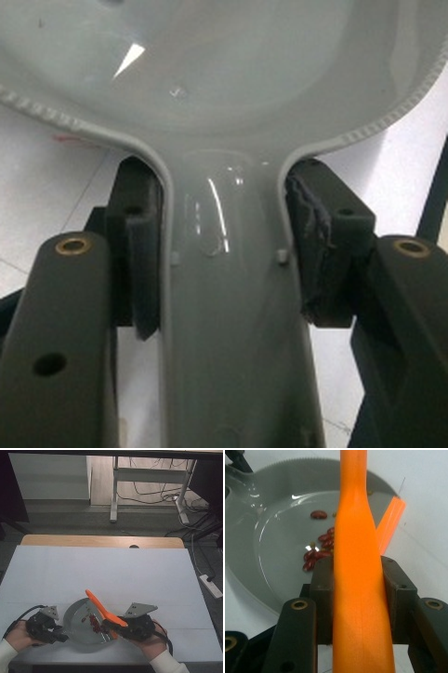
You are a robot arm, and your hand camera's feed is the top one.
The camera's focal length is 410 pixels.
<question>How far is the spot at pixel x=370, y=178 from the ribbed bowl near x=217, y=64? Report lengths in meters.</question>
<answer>0.067</answer>
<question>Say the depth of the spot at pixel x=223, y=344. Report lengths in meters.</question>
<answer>0.081</answer>
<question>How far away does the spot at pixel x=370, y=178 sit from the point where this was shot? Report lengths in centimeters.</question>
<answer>14.7</answer>
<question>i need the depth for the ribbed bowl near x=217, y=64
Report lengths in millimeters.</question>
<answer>126</answer>
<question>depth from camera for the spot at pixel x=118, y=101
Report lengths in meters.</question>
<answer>0.113</answer>
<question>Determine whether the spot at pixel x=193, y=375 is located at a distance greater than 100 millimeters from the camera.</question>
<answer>nope</answer>
